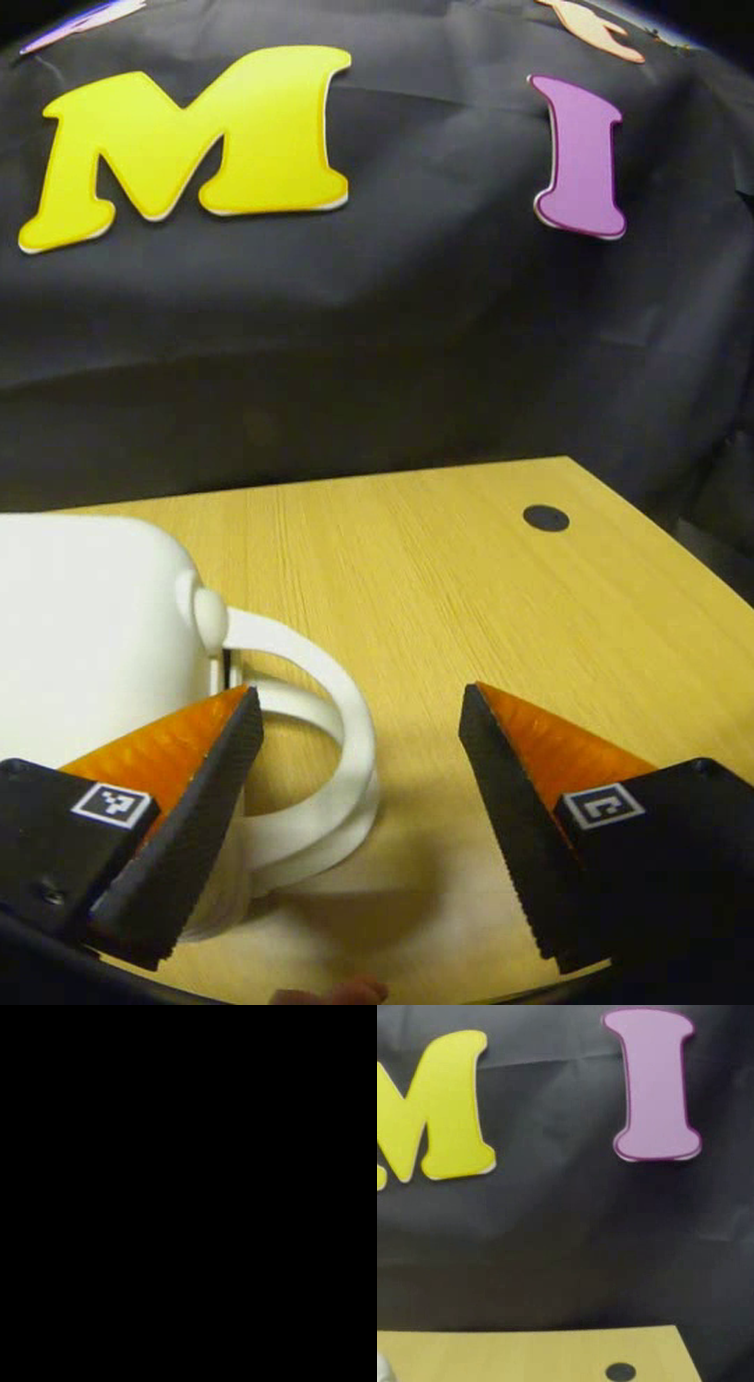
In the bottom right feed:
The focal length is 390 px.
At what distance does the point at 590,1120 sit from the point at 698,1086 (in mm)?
215

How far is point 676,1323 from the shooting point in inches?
28.72

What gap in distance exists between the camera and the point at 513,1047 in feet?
2.118

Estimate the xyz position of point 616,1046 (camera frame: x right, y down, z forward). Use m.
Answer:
(0.088, -0.312, 0.626)

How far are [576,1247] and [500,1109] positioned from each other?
1.091ft

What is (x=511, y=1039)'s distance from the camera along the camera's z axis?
644 millimetres

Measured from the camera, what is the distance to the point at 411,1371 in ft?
1.994

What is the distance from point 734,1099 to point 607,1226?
1.262 ft

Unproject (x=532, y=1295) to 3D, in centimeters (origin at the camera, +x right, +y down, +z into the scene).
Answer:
(-6.9, 23.7, 73.0)

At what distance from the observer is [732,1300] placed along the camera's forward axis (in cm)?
71.6

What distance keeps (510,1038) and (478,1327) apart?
69.1 centimetres

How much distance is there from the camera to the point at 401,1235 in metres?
0.720

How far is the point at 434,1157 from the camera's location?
690 mm

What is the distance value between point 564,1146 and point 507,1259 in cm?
27.2

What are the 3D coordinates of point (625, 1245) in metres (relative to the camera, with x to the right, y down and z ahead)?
(0.116, 0.111, 0.700)

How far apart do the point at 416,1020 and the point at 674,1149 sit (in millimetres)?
604

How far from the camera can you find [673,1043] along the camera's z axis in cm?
61.1

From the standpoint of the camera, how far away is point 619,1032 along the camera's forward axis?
61.5 centimetres
